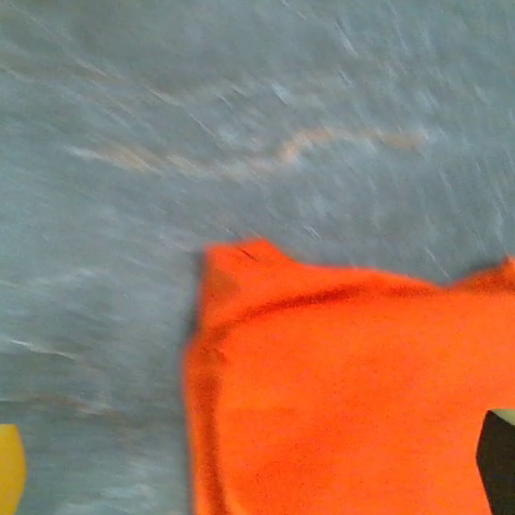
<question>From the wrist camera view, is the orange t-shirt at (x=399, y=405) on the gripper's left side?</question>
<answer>No</answer>
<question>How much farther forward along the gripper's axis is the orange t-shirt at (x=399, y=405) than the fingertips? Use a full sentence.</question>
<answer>To be level with the orange t-shirt at (x=399, y=405), the gripper must still advance 3.5 inches.</answer>
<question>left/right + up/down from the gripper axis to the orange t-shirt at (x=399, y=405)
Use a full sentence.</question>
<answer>In gripper coordinates, pointing the fingers straight at the orange t-shirt at (x=399, y=405) calls for a shift of 2.5 inches right and 2.9 inches down.</answer>
